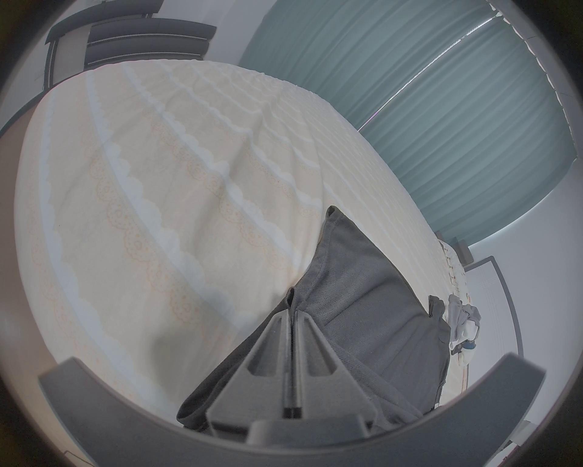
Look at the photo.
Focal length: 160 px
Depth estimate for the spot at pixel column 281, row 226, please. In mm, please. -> 160 mm
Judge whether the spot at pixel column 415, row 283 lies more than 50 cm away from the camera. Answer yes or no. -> no
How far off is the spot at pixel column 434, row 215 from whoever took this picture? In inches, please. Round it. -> 48 in
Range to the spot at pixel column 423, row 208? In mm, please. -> 1248 mm
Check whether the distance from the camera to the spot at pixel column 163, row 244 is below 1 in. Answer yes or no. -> no
